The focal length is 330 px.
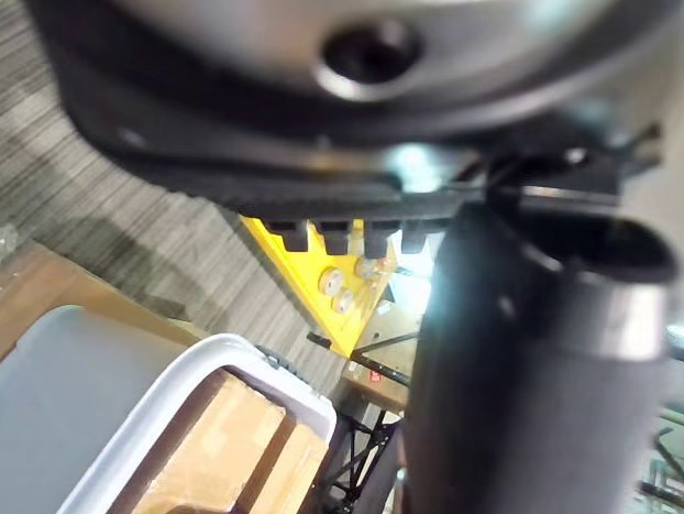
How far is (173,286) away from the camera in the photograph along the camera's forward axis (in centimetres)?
94.7

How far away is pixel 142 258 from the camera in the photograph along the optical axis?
0.848 m

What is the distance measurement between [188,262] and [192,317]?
19.0 centimetres

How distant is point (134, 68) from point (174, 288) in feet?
3.334

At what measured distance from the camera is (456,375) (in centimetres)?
5.2

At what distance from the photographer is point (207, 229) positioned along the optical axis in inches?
38.86

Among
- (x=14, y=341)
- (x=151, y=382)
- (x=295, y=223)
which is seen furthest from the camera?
(x=14, y=341)

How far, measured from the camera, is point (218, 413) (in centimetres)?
36.4

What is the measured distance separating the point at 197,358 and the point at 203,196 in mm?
294

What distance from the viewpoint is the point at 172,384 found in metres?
0.294

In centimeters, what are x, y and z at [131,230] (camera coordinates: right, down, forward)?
(-49.7, -6.1, 80.8)

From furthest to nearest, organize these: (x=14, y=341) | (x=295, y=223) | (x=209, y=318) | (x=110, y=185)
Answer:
(x=209, y=318) > (x=110, y=185) > (x=14, y=341) > (x=295, y=223)

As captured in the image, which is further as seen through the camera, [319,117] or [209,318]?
[209,318]

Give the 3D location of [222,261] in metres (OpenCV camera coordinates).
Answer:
(-0.380, 0.016, 1.071)

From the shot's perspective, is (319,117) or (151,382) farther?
(151,382)

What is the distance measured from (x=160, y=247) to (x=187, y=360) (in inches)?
26.20

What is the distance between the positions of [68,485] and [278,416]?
0.238 meters

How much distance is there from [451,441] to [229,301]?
117.4cm

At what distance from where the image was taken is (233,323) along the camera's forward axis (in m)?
1.204

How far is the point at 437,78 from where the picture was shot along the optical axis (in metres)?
0.043

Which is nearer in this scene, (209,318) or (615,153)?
(615,153)

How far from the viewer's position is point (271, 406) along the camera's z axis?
1.451 ft

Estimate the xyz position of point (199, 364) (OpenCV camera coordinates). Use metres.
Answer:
(-0.135, 0.103, 0.314)
